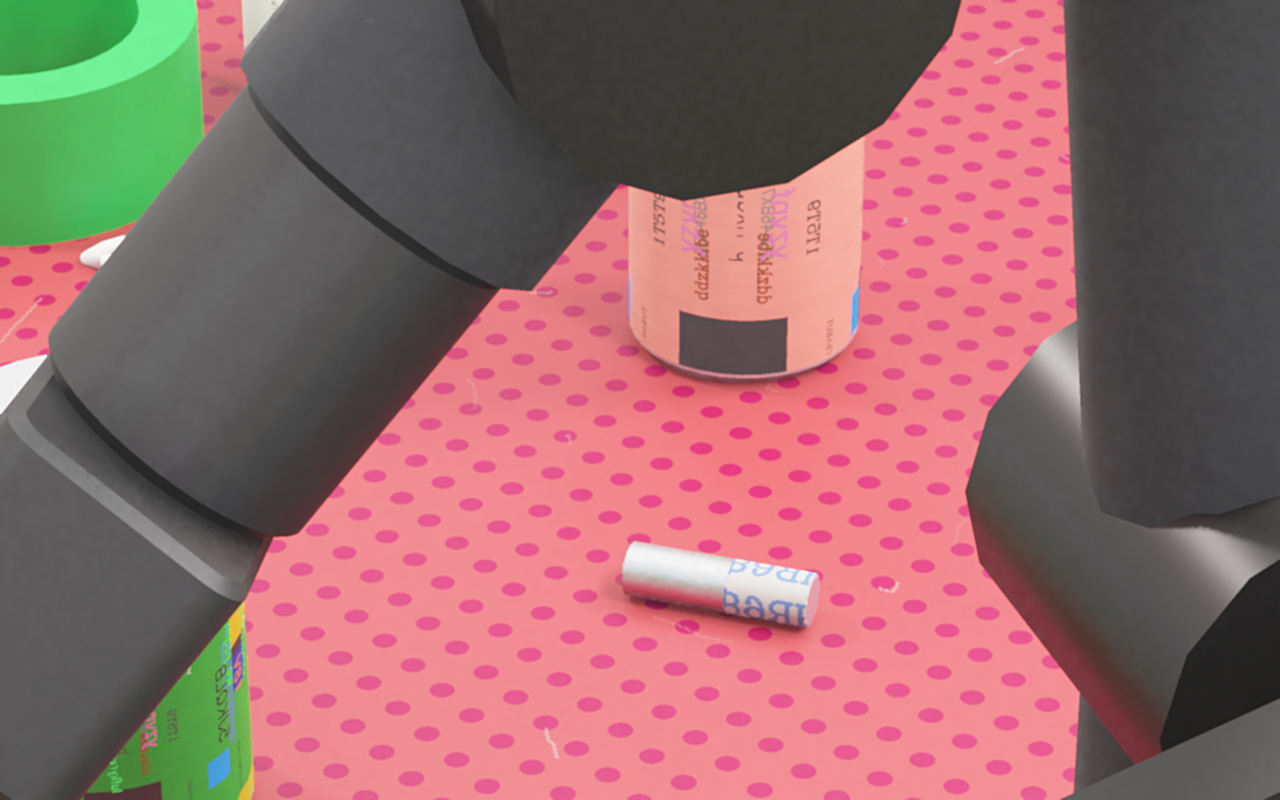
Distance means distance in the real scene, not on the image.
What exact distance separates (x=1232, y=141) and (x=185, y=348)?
0.193m

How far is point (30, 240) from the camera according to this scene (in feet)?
4.474

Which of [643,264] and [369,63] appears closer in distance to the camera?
[369,63]

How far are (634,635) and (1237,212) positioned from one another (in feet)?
1.280

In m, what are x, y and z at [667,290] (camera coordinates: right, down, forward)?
(0.008, -0.031, 1.288)

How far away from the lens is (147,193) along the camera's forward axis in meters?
1.376

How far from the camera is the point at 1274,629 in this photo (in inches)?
33.93

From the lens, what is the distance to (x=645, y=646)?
118.9cm

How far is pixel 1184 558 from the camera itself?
868 mm

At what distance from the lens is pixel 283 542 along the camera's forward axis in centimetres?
123.0

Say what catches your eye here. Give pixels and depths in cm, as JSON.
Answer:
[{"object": "battery", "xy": [720, 584], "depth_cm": 119.3}]

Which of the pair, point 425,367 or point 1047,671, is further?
point 1047,671

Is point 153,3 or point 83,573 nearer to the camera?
point 83,573

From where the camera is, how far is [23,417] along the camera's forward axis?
76.6 cm

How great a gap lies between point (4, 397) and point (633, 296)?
0.269 m

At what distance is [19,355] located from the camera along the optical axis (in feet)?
4.303

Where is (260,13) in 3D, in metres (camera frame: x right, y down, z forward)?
(-0.117, -0.119, 1.416)

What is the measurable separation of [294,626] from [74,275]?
7.71 inches
